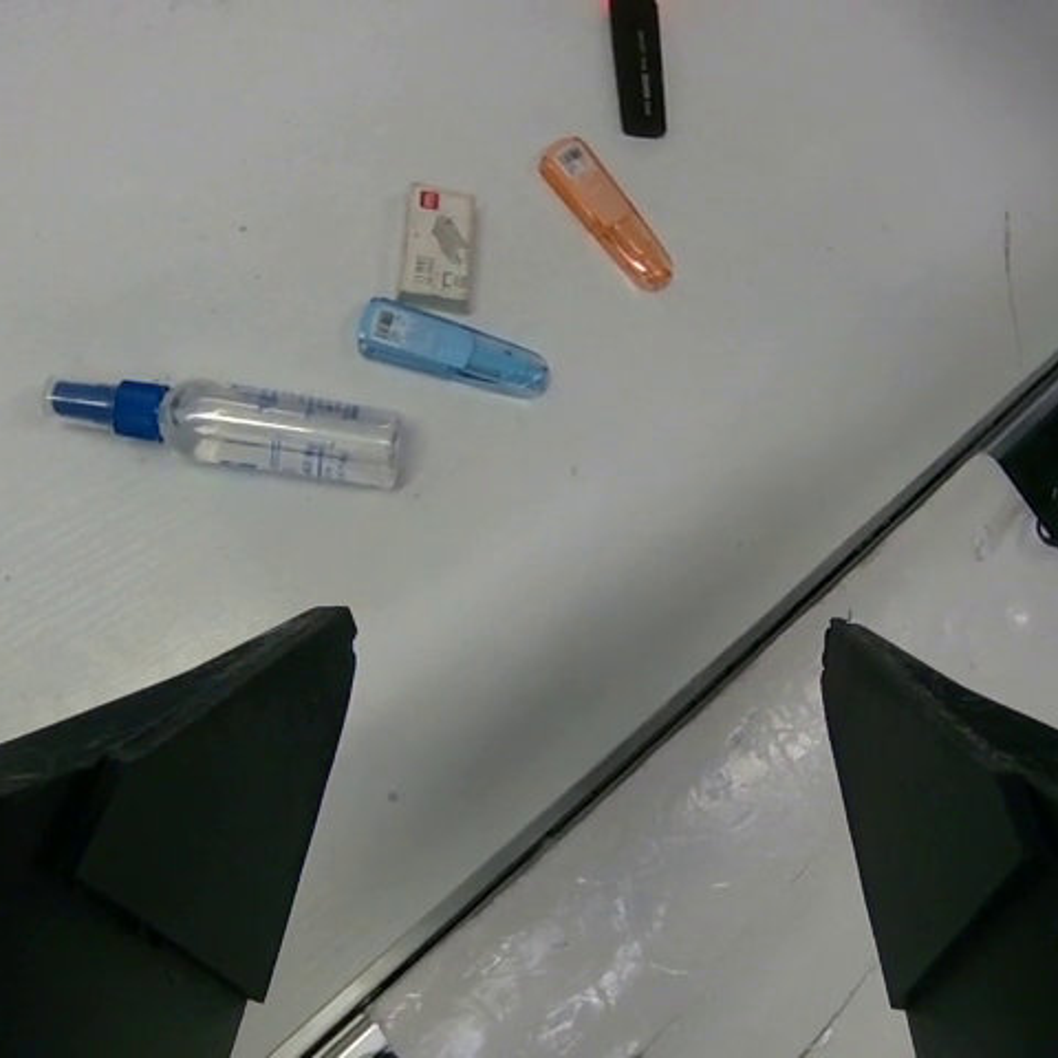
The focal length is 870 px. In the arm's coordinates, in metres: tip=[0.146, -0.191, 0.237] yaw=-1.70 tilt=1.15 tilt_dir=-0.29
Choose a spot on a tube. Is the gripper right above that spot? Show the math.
Tube: pixel (243, 426)
Where the gripper would land: (423, 700)
Error right in the image ~ -0.079 m
Error up in the image ~ 0.101 m
Image right, in the arm's axes = (cos(yaw), sin(yaw)) = (cos(-1.70), sin(-1.70)) = (-0.129, -0.992)
Image up, in the arm's axes = (-sin(yaw), cos(yaw)) = (0.992, -0.129)
Move = error right * image right + error up * image up = -0.079 * (-0.129, -0.992) + 0.101 * (0.992, -0.129) = (0.110, 0.065) m
Goal = tip + move = (0.146, -0.191) + (0.110, 0.065) = (0.256, -0.126) m
Distance to move = sqrt(0.110**2 + 0.065**2) = 0.128 m
Lined up (within 0.02 m)? 0.128 >= 0.02, so no
